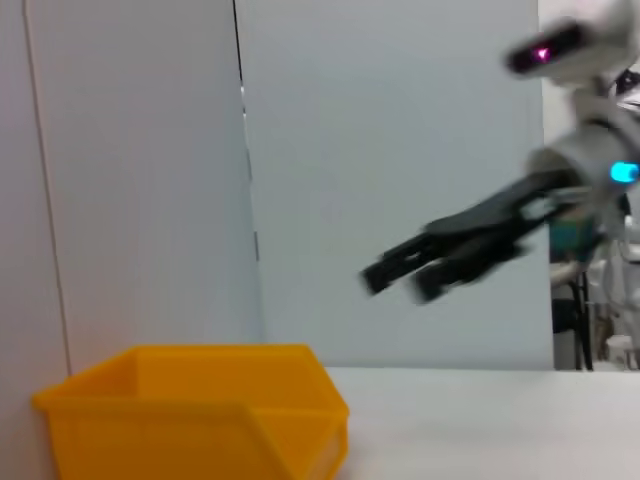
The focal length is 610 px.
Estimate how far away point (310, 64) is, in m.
0.838
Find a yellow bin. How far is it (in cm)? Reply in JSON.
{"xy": [158, 412], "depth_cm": 44.8}
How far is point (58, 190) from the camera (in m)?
0.523
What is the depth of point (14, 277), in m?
0.473
